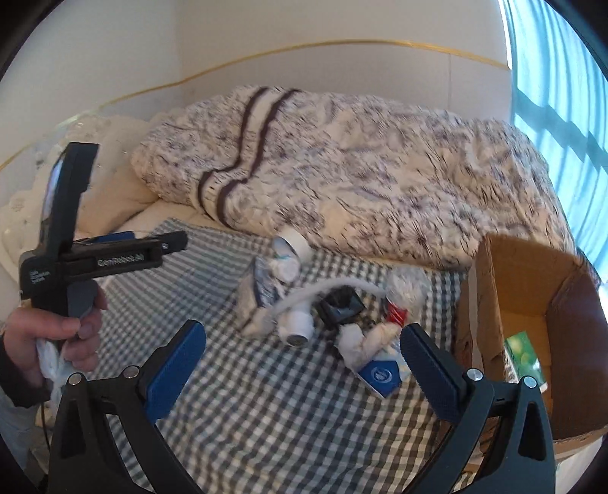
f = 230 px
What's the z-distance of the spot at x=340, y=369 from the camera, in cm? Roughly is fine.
29 centimeters.
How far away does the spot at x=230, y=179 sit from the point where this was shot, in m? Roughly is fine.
0.61 meters.
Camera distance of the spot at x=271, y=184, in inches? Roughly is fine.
23 inches.
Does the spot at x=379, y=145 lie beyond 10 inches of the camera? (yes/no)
Yes.
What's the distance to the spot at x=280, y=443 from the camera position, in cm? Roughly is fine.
21 centimeters.
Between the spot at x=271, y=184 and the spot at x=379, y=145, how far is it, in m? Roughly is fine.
0.32 meters.
